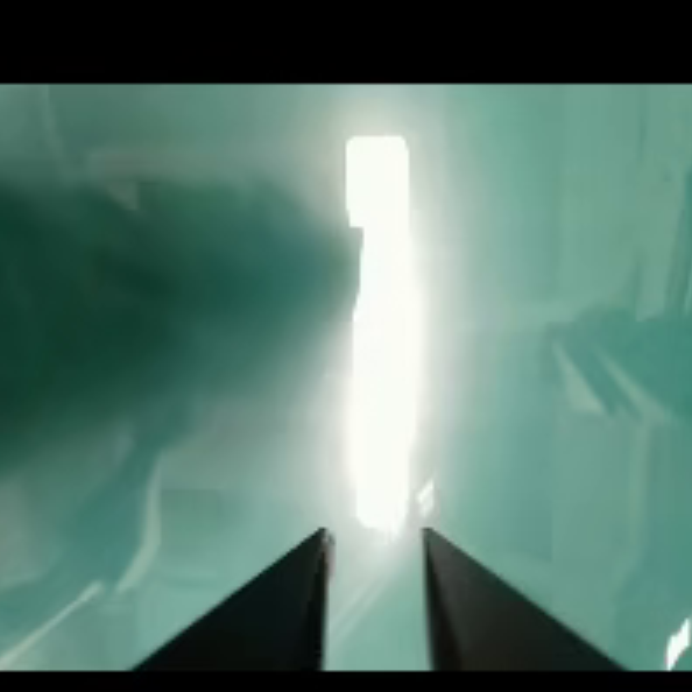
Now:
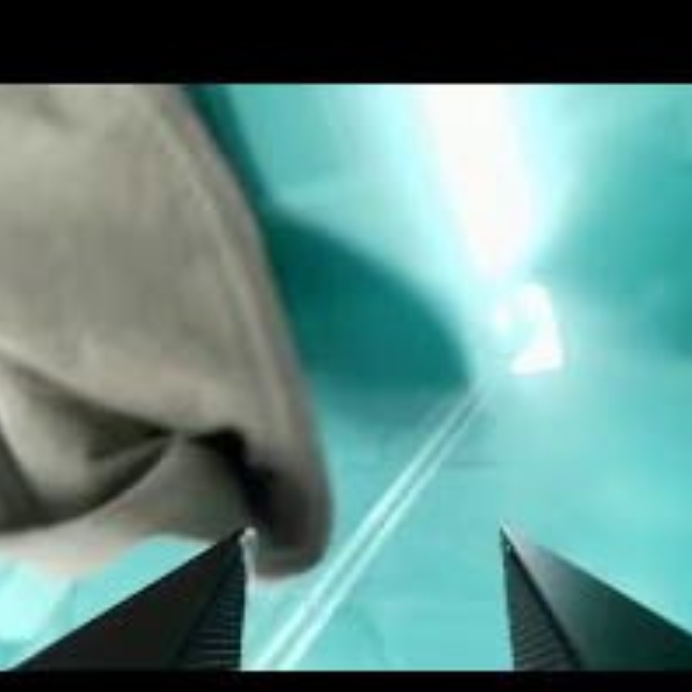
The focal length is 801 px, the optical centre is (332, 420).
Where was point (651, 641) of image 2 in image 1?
on the gripper
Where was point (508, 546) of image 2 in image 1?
on the gripper
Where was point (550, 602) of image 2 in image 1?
on the gripper
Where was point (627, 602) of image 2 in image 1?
on the gripper
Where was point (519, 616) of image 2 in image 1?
on the gripper
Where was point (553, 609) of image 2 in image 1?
on the gripper
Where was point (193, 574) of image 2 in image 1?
on the gripper
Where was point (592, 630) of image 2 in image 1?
on the gripper
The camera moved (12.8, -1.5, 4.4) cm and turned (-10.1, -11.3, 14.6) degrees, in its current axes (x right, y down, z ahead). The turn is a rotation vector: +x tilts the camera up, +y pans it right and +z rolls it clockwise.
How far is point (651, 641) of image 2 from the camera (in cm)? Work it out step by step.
Same point in image 1: it moves with the camera, so can't triangulate
Estimated depth ≈ 13.3 cm
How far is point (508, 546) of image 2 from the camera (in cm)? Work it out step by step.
Same point in image 1: it moves with the camera, so can't triangulate
Estimated depth ≈ 18.5 cm
